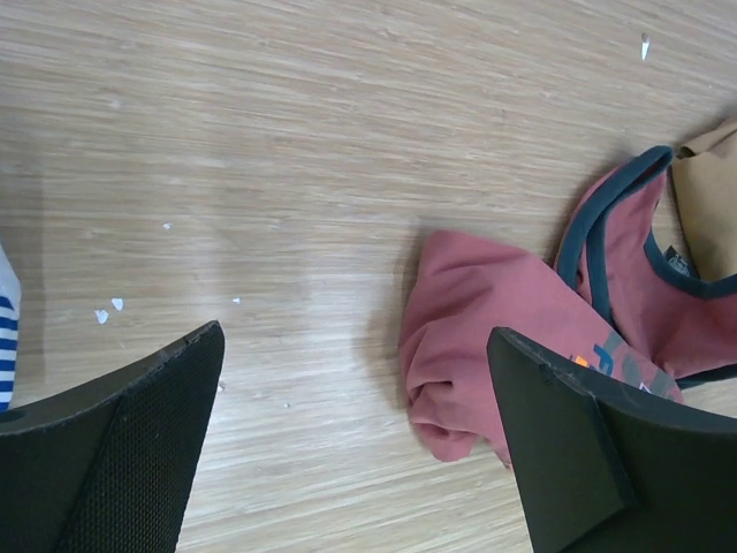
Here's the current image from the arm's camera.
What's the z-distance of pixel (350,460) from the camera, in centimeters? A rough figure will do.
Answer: about 32 centimeters
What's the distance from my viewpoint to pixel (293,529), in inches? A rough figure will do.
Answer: about 12 inches
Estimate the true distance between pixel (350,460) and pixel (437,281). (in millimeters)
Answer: about 140 millimeters
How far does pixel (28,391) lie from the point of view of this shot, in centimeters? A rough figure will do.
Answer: about 24 centimeters
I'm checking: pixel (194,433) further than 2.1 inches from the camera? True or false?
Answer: true
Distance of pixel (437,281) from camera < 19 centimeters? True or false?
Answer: false
